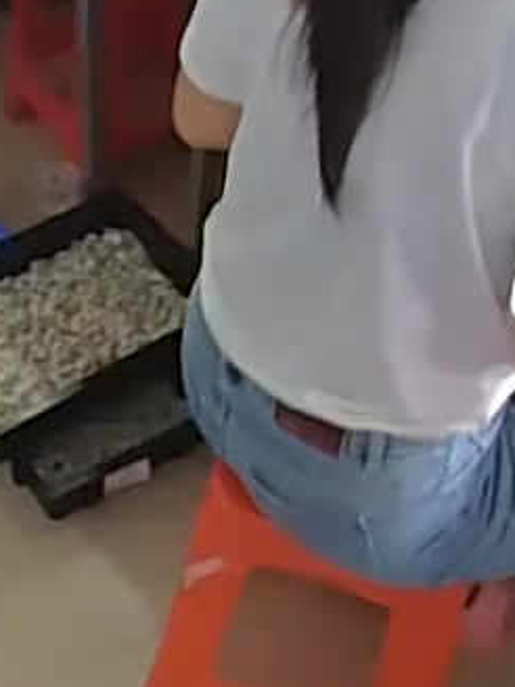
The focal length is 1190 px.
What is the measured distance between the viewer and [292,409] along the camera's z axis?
967 mm

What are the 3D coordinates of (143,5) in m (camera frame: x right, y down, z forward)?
(-0.158, -0.463, 1.633)

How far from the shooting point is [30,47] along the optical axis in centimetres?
193.7

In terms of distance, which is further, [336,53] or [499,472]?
[499,472]

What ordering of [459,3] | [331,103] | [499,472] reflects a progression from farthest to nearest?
1. [499,472]
2. [331,103]
3. [459,3]

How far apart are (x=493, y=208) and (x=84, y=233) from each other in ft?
3.476

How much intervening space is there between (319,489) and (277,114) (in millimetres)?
320

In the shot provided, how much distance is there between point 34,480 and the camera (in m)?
1.581

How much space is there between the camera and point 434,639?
1256mm

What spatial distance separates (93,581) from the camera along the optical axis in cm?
166.0

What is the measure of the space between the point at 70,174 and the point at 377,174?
1.110 meters

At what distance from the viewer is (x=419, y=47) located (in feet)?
2.502

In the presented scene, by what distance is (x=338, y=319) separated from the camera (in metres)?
0.905

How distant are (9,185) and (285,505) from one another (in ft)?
4.600

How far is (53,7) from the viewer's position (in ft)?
6.200

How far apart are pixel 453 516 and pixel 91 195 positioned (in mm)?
930

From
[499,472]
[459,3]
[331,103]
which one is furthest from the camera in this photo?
[499,472]

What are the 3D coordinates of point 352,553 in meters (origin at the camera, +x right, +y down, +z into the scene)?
(0.080, 0.179, 1.025)

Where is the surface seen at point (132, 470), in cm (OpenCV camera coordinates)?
(-17.3, 17.5, 163.4)

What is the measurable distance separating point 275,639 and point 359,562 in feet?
1.094

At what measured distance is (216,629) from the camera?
52.07 inches
